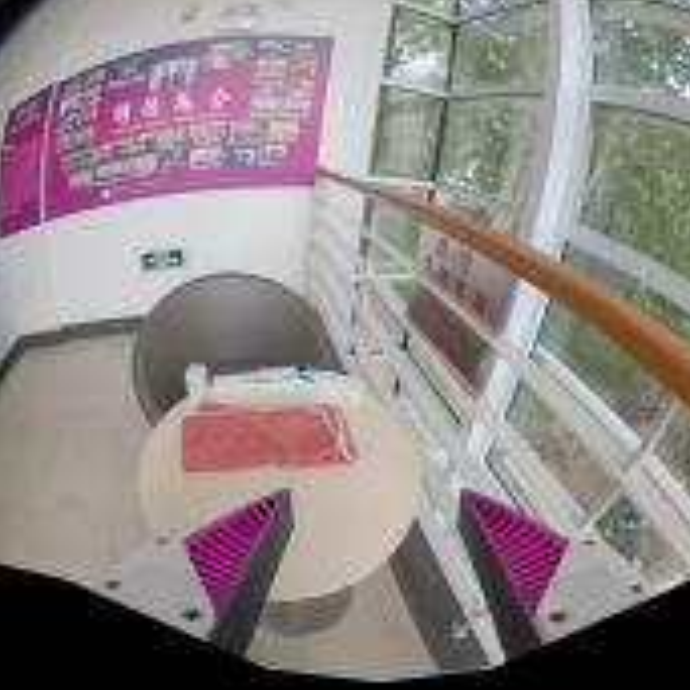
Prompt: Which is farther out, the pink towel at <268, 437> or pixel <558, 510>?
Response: That's the pink towel at <268, 437>.

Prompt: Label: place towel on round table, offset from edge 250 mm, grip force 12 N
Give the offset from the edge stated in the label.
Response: 250 mm

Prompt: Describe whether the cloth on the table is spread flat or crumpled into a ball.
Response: It is spread out mostly flat on the table.

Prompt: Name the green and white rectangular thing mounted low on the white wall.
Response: an exit sign

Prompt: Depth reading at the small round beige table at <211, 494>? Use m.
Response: It's roughly 0.59m from the lens.

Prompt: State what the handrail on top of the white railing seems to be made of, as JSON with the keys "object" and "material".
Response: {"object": "handrail", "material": "wood"}

